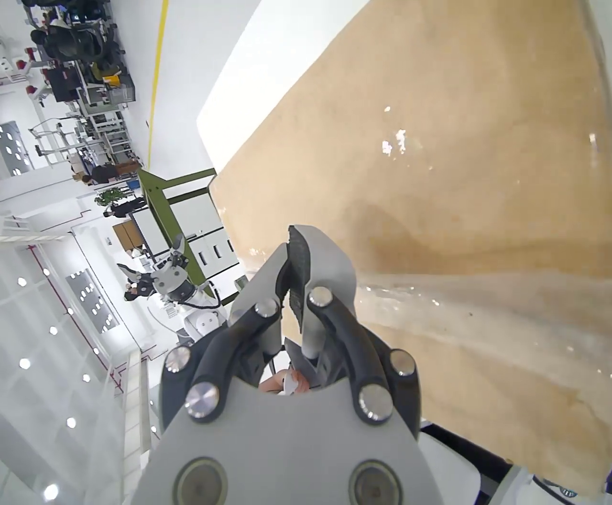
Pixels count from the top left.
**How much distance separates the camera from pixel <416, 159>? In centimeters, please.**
8.7 cm

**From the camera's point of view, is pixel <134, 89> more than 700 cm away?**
no

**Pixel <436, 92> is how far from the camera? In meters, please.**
0.072 m

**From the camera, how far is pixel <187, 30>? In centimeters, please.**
161.7 cm

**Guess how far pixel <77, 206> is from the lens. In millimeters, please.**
5099 mm

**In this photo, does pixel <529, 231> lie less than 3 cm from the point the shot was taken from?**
no

